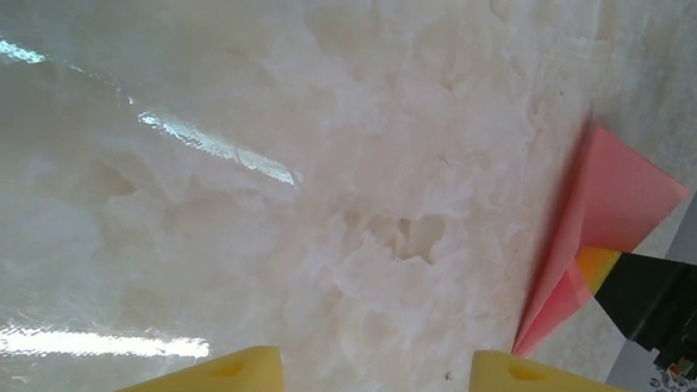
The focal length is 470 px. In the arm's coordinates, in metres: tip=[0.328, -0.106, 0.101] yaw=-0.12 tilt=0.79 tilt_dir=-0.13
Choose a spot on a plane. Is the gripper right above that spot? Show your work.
Plane: pixel (614, 201)
Spot straight below the gripper: (183, 218)
Gap right in the picture: about 0.304 m
Gap up in the picture: about -0.088 m, after correcting for the viewing angle (in raw pixels, the point is above the landing spot)
Picture right, in the arm's axes = (cos(yaw), sin(yaw)) = (cos(-0.12), sin(-0.12)) = (0.993, -0.120)
Picture up, in the arm's axes = (-sin(yaw), cos(yaw)) = (0.120, 0.993)
Move = gap right * picture right + gap up * picture up = 0.304 * (0.993, -0.120) + (-0.088) * (0.120, 0.993) = (0.291, -0.124) m
Goal = tip + move = (0.328, -0.106) + (0.291, -0.124) = (0.619, -0.230) m
Distance to move = sqrt(0.291^2 + (-0.124)^2) = 0.316 m
Lined up (within 0.02 m)? 0.316 >= 0.02, so no
